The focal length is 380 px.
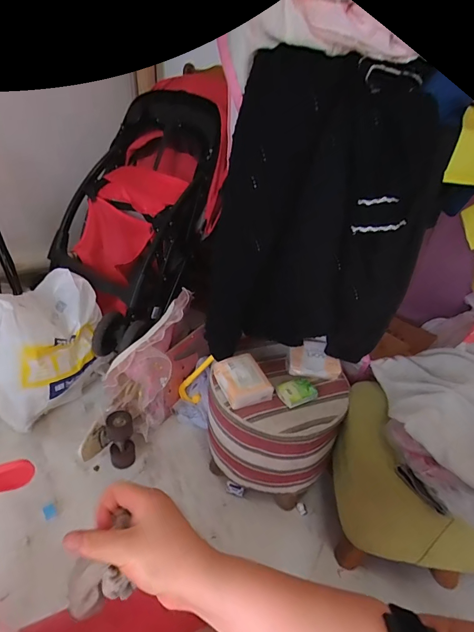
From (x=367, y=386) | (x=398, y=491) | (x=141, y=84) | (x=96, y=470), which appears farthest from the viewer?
(x=141, y=84)

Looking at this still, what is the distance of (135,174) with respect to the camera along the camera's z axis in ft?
3.690

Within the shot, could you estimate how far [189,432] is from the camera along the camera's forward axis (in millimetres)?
1008

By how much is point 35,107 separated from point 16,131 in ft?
0.267

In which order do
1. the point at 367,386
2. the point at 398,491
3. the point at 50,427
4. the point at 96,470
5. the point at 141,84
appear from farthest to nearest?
the point at 141,84, the point at 50,427, the point at 96,470, the point at 367,386, the point at 398,491

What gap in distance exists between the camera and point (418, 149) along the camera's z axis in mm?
609

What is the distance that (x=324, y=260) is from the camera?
0.709m

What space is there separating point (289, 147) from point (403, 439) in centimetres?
51.8

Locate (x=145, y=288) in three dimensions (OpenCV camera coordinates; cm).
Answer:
(-25.6, -7.7, 106.9)

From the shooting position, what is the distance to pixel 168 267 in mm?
1077

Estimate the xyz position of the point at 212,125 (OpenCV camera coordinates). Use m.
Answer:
(-0.067, -0.519, 1.038)

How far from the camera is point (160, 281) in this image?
1072mm

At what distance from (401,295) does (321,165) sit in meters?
0.285

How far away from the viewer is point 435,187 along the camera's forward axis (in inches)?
24.70

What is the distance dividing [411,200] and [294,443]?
1.561 feet

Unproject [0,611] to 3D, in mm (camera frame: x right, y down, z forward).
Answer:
(-425, 531, 688)

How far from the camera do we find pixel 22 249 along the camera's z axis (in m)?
1.116

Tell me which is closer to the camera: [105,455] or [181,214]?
[105,455]

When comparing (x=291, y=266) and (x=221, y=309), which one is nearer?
(x=291, y=266)

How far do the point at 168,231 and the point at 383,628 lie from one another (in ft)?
3.022

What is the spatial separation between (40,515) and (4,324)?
1.362ft

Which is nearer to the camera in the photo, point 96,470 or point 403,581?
point 403,581

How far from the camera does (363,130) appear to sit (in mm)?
582
